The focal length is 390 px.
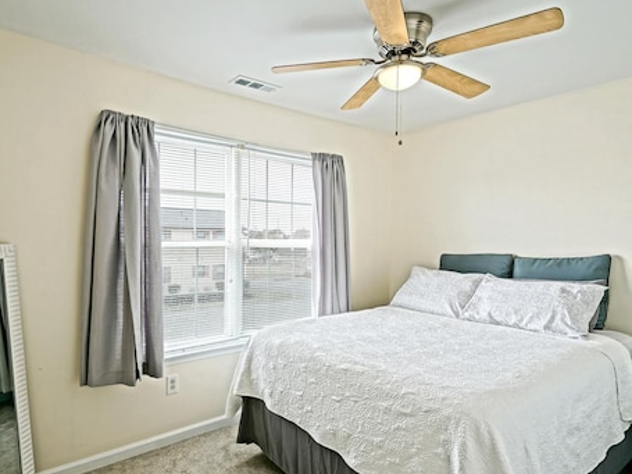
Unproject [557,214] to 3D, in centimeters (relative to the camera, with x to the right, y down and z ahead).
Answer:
(178, -16, 298)

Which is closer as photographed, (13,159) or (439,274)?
(13,159)

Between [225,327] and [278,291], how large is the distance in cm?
54

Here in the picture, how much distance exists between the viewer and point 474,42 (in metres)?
1.72

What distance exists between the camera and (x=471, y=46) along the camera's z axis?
1.75 meters

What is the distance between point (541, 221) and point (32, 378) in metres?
3.53

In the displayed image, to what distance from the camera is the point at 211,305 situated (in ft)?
9.56

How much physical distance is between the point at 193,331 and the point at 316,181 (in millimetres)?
1591

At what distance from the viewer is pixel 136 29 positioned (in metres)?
2.04

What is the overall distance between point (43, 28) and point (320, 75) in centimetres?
155

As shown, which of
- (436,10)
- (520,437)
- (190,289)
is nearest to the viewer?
(520,437)

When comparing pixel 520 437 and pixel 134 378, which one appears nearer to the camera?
pixel 520 437

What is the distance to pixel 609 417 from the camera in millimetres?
1905

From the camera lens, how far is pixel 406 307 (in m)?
3.20

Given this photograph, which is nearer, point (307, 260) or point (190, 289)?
point (190, 289)

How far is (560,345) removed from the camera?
212 centimetres

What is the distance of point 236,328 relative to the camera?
3.02 m

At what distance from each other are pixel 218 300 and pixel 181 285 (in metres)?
0.32

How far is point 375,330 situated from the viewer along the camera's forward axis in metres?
2.48

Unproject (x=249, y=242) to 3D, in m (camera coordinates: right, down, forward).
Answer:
(-0.53, 0.05, 3.10)

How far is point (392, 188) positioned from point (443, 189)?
23.3 inches

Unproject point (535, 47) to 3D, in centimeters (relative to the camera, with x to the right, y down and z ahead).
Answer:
(120, -104, 225)

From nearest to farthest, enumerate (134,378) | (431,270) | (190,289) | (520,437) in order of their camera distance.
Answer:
(520,437), (134,378), (190,289), (431,270)
